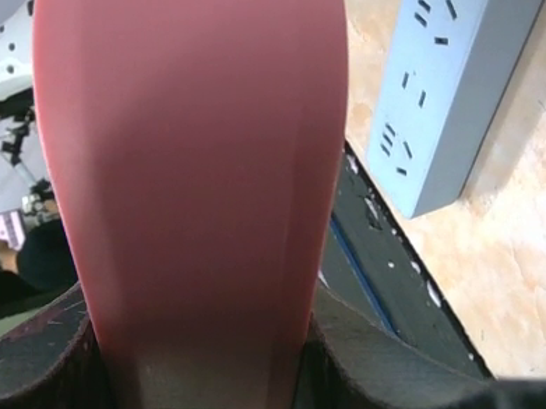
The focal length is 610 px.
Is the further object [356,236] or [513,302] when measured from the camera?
[356,236]

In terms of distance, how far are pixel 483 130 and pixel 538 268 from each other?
0.196ft

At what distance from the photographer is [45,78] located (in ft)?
0.174

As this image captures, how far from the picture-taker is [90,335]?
0.088 meters

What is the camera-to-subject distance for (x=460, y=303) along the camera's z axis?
31.4 cm

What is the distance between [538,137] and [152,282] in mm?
200

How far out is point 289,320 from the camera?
0.081m

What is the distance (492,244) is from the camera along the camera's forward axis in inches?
10.89

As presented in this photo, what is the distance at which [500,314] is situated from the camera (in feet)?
0.939

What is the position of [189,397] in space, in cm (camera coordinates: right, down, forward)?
(-1.2, 2.8, 9.0)

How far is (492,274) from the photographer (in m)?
0.283

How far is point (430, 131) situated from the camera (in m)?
0.246

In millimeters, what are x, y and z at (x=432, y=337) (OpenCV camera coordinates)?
(88, 73, 348)

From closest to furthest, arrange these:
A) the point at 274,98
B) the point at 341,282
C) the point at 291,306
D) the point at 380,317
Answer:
the point at 274,98, the point at 291,306, the point at 380,317, the point at 341,282

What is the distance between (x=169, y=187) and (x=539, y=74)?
199mm

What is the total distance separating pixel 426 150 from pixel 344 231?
170 millimetres

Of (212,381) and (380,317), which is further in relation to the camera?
(380,317)

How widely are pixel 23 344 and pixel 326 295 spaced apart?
51mm

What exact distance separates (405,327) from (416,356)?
0.299m

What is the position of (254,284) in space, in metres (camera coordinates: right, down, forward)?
(-0.002, 0.009, 0.073)

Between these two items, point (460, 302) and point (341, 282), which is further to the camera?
point (341, 282)

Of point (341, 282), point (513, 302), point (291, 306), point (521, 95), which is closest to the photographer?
point (291, 306)

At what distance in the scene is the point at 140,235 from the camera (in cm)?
6.4
